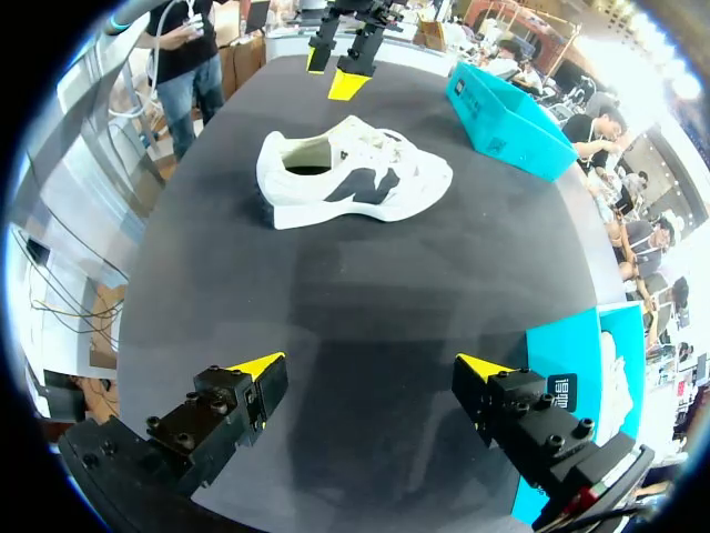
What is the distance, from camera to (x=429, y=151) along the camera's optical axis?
1.379 ft

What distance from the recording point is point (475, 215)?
14.72 inches

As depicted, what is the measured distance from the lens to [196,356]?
0.709 ft

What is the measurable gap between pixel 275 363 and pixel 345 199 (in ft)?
0.738

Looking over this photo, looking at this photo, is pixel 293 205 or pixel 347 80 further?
pixel 293 205

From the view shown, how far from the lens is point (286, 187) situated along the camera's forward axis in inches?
9.47

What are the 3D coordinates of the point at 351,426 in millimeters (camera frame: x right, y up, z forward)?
(-23, -176, 225)

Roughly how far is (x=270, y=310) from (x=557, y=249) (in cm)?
56.5

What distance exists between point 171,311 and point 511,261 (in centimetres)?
53.5

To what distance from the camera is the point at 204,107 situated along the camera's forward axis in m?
0.774

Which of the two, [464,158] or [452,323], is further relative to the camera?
[464,158]

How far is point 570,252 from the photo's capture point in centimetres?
40.9

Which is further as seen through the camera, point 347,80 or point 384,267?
point 384,267

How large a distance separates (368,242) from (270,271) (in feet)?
0.447

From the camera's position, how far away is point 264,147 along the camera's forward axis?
21.9 centimetres

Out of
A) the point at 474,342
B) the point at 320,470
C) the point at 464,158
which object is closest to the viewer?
the point at 320,470

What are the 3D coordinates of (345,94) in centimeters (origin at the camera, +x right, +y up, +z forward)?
(-2.2, 15.7, 16.1)

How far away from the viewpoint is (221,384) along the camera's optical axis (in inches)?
2.48

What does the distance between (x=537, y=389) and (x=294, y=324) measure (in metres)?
0.248

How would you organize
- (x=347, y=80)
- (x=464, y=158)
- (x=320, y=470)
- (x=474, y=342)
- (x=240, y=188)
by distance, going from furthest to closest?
(x=464, y=158) → (x=240, y=188) → (x=474, y=342) → (x=320, y=470) → (x=347, y=80)

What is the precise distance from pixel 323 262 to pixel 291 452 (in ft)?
0.793

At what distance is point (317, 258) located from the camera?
29.4 cm

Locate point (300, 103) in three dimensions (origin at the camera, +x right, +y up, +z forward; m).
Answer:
(-0.167, 0.399, 0.426)
